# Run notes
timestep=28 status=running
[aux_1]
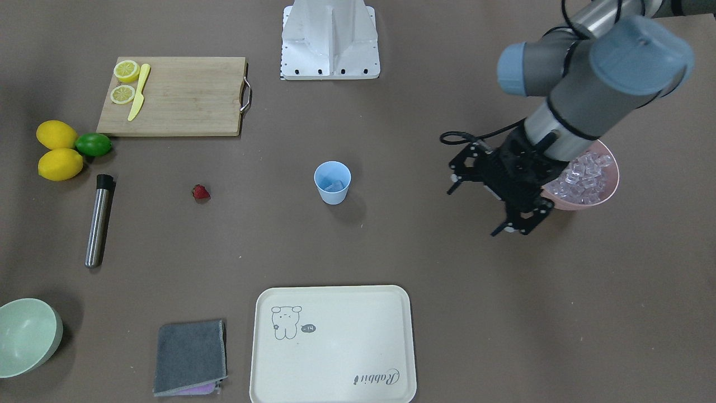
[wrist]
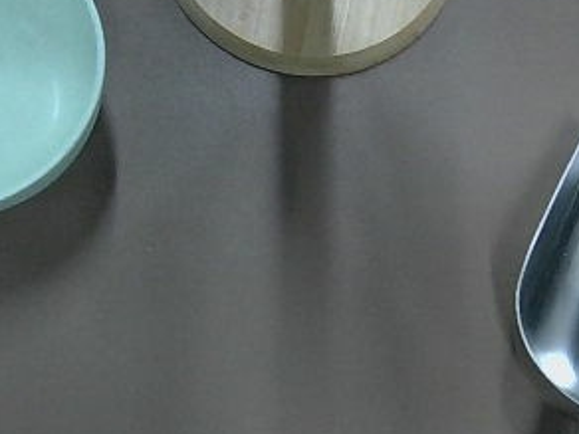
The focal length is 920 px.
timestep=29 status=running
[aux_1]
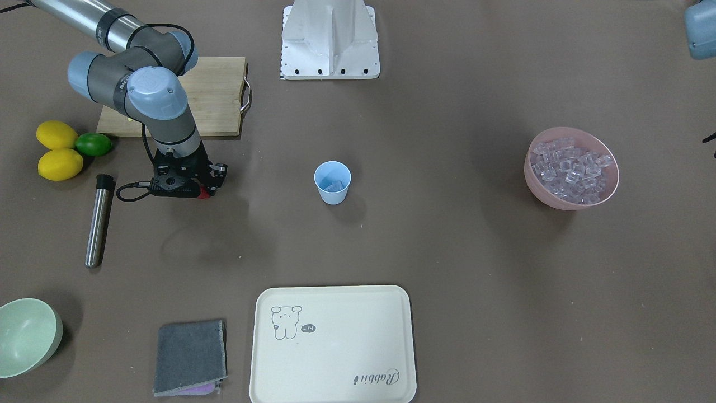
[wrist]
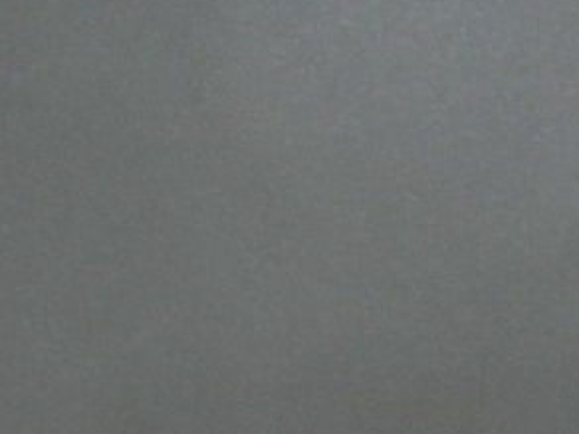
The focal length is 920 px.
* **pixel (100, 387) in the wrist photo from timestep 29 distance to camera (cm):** 15.7
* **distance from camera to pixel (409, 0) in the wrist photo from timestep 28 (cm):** 45.5
